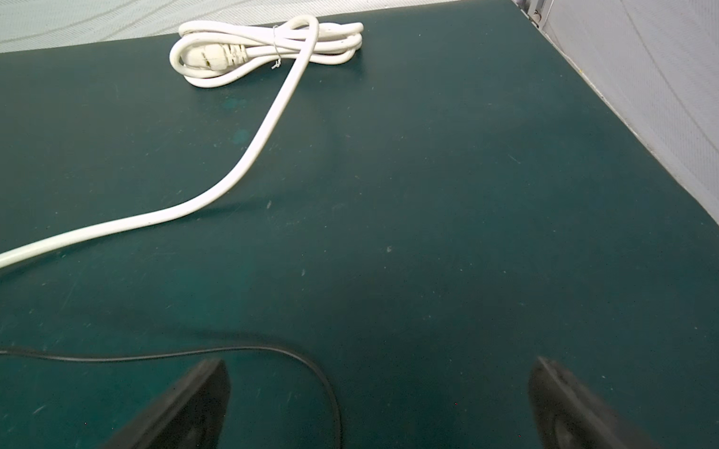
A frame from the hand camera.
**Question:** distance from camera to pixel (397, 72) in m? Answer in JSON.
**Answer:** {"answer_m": 0.306}

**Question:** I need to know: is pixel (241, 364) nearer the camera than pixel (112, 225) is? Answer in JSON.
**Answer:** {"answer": true}

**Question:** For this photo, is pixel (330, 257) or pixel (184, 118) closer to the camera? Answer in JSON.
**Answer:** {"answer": "pixel (330, 257)"}

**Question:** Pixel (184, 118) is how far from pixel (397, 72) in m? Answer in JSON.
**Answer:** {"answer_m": 0.201}

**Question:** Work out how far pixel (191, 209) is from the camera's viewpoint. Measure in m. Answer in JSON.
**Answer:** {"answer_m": 0.217}

